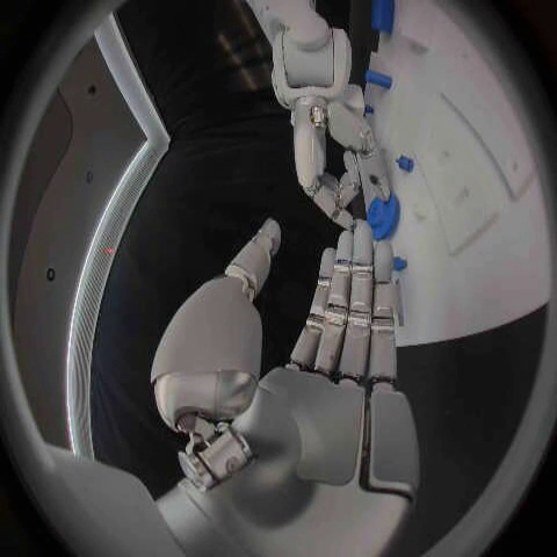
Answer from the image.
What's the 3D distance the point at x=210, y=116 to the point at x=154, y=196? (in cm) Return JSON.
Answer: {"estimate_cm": 84.2}
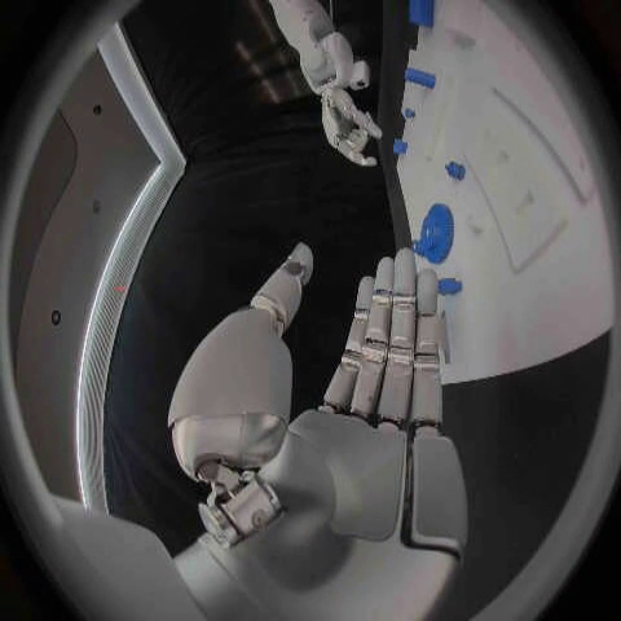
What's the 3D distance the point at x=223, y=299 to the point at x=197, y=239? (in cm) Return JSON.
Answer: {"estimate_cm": 48.1}
